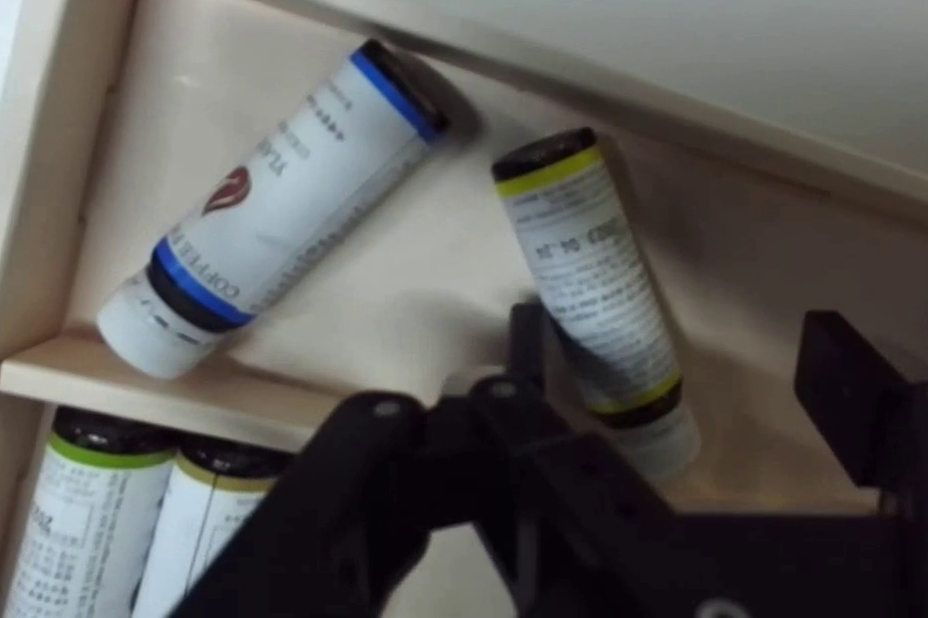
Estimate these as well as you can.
Moving the blue-banded bottle at pixel x=292, y=202 horizontally to reach the green-banded bottle at pixel x=92, y=520: right or left? Answer in JSON.
Answer:
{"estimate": "left"}
If the tray at pixel x=32, y=154 were picked up and set down at the low divider at pixel x=172, y=398, which way would it have moved across the image: left or right? Answer in JSON.
Answer:
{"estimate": "right"}
Quick one: the blue-banded bottle at pixel x=292, y=202 narrower than 10 mm? Answer in JSON.
Answer:
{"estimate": false}
